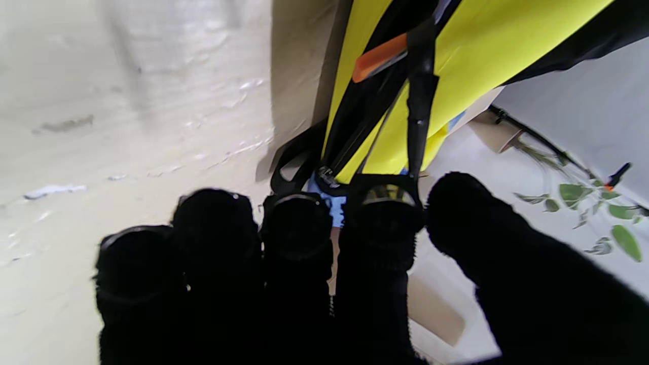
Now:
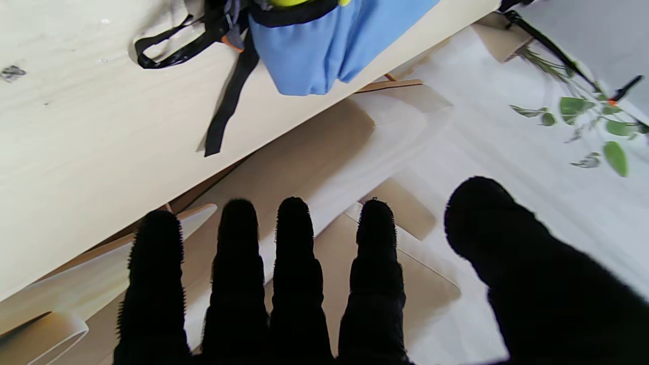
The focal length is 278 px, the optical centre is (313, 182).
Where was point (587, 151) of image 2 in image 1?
[597, 236]
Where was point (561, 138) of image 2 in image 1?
[568, 223]
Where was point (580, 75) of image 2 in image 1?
[572, 163]
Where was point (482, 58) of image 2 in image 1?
[480, 150]
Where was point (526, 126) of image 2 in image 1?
[532, 213]
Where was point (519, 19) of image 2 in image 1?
[506, 115]
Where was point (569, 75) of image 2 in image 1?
[562, 163]
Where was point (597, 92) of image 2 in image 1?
[592, 178]
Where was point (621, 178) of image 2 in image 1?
[637, 263]
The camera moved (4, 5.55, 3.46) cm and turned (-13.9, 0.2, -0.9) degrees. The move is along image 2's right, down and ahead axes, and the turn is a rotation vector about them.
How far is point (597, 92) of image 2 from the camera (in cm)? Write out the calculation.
In image 1: (592, 178)
Lens distortion: too large to triangulate
Estimated depth ≈ 74.2 cm
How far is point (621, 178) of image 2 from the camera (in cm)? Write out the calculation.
In image 1: (637, 263)
Lens distortion: too large to triangulate
Estimated depth ≈ 65.5 cm
